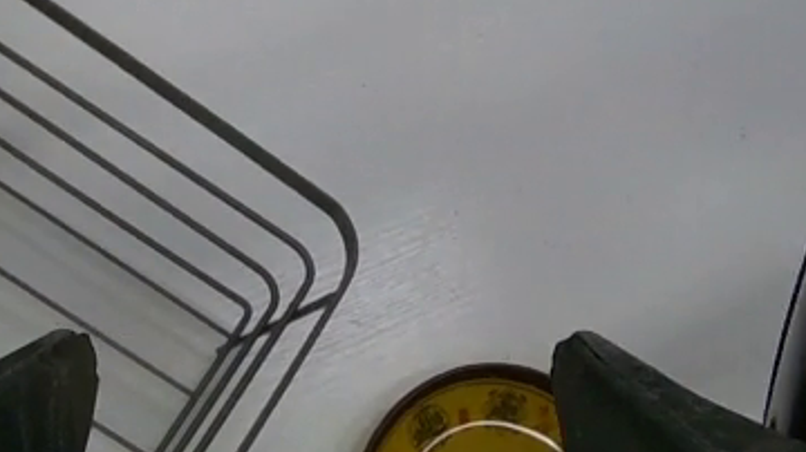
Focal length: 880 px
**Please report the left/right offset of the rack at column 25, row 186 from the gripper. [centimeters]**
It's 14.1 centimeters left.

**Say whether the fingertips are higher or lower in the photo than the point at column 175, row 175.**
In the photo, the fingertips appear lower than the point at column 175, row 175.

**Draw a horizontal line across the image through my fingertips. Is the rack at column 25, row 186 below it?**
No.

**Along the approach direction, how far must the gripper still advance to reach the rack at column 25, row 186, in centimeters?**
18.2 centimeters forward.

